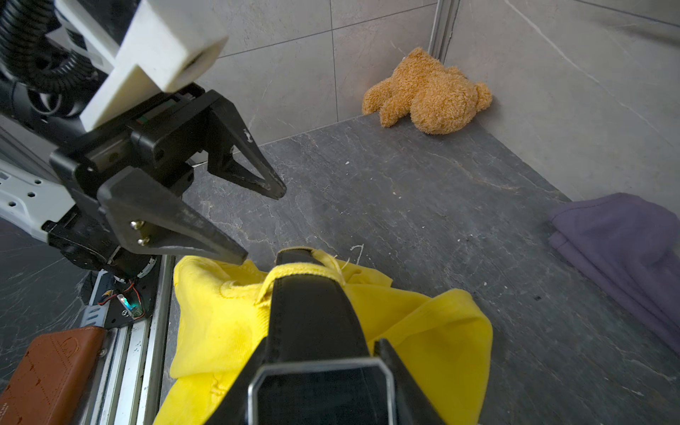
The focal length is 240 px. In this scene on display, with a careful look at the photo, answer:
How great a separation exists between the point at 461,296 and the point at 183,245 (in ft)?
0.986

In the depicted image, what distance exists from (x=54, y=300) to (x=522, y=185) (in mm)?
862

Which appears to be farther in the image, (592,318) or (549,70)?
(549,70)

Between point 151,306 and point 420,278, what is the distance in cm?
42.9

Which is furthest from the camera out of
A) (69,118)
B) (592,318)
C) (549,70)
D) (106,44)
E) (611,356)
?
(549,70)

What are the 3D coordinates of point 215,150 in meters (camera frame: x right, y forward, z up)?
(-0.095, 0.203, 0.049)

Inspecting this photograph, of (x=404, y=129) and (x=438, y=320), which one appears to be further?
(x=404, y=129)

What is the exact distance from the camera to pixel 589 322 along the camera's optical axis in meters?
0.306

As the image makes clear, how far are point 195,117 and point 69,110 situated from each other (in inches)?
2.72

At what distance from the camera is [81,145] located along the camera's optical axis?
13.1 cm

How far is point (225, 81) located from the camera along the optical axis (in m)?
0.555

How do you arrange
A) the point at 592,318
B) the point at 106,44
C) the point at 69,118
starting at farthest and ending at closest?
the point at 592,318 > the point at 69,118 > the point at 106,44

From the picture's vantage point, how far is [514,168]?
1.537ft

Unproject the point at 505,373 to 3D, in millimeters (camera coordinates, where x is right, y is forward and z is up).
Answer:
(214, 285, -180)

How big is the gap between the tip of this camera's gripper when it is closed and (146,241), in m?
0.125

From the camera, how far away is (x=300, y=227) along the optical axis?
1.464 feet

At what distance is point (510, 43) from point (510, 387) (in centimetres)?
54.9

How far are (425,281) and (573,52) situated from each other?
40.9cm

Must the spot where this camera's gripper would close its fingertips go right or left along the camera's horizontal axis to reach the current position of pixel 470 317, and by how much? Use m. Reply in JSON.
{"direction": "right", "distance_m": 0.170}

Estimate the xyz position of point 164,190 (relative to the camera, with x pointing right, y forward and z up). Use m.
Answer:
(-0.093, 0.136, 0.012)

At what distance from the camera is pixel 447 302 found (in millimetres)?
287

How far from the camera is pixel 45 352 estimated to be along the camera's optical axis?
0.335 m

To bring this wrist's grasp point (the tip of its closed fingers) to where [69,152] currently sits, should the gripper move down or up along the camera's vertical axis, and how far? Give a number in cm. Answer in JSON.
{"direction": "up", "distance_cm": 8.1}

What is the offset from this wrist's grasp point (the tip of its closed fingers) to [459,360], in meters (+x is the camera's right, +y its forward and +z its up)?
(0.151, 0.178, -0.108)

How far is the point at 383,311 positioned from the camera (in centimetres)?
29.7

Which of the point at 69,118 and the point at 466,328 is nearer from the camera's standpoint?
the point at 69,118

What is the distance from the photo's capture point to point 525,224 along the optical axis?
0.395m
